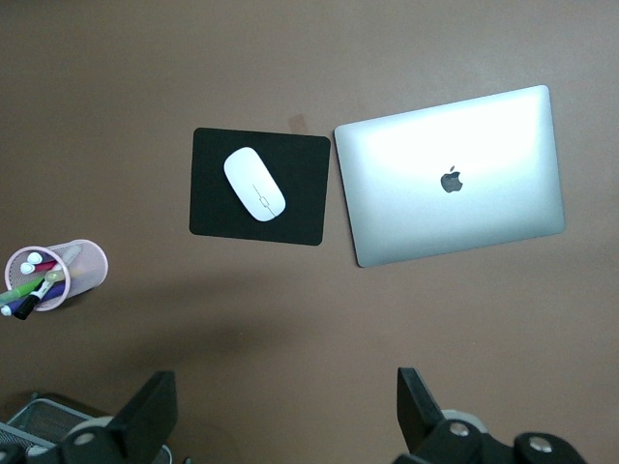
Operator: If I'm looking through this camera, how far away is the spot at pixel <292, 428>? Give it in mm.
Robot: 609mm
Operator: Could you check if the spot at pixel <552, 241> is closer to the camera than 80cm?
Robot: yes
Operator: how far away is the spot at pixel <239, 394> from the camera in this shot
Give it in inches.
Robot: 23.9in
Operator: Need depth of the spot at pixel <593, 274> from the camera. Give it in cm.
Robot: 54.7cm
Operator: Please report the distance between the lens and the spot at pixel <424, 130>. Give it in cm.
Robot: 53.2cm
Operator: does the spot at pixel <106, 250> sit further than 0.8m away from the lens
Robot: no
